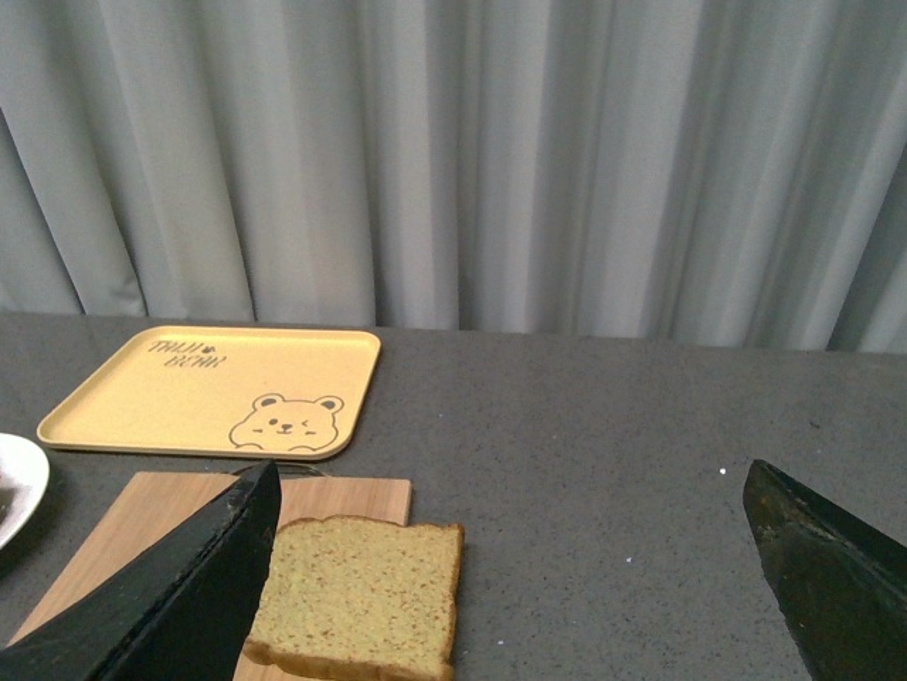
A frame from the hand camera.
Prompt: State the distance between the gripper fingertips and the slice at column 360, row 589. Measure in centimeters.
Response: about 30.6 centimeters

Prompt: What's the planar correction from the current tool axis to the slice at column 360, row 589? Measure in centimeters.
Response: 6.9 centimeters to the left, then 25.0 centimeters down

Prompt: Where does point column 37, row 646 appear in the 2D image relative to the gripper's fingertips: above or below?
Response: below

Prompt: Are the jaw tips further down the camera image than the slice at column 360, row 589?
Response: no

